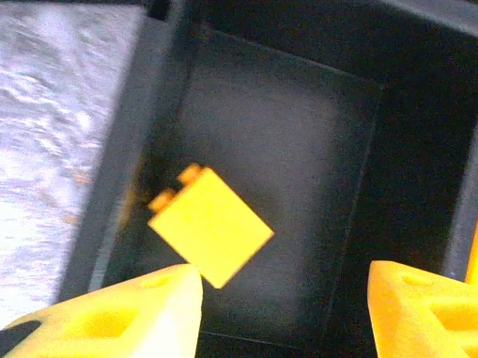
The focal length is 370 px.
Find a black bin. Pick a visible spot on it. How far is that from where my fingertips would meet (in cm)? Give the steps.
Where the fingertips would meet: pixel (283, 283), depth: about 9.3 cm
Black bin: pixel (339, 87), depth: about 19.3 cm
Ahead = object depth - fingertip depth = 19.3 - 9.3 = 10.0 cm
Right of the fingertips: about 3.1 cm
Down from the fingertips: about -6.5 cm
Straight-line distance = sqrt(ahead^2 + right^2 + down^2) = sqrt(10.0^2 + 3.1^2 + (-6.5)^2) = 12.3 cm
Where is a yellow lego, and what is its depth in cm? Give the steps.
Position in the image: (203, 219)
Opposite edges: (175, 192), (245, 262)
Size in the image = sqrt((245 - 175)^2 + (262 - 192)^2) = 99 px
Real size: about 4.0 cm
Depth = focal length * real size / size in the image = 370 * 4.0 / 99 = 14.9 cm
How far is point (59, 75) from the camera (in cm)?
16.9
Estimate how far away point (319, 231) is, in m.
0.189
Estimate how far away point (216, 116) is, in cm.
18.1
